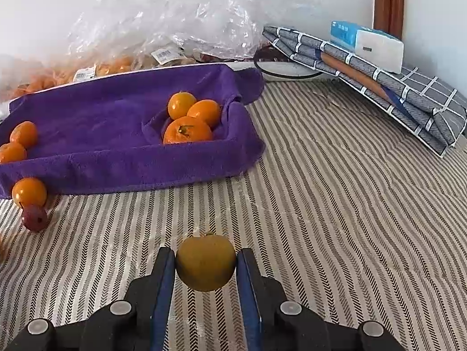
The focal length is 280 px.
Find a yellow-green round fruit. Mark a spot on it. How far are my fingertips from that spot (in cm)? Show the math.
Where the fingertips would meet: pixel (207, 261), depth ≈ 12.9 cm
Yellow-green round fruit: pixel (205, 261), depth ≈ 11.2 cm
Ahead = object depth − fingertip depth = 11.2 − 12.9 = -1.7 cm
Right of the fingertips ≈ -0.1 cm
Down from the fingertips ≈ -0.5 cm
Distance = √(ahead² + right² + down²) = √((-1.7)² + (-0.1)² + (-0.5)²) = 1.8 cm
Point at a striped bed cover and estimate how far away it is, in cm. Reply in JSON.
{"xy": [356, 240], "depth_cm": 17.0}
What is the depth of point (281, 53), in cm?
39.3
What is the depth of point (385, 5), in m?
0.412
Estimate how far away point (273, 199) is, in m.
0.207
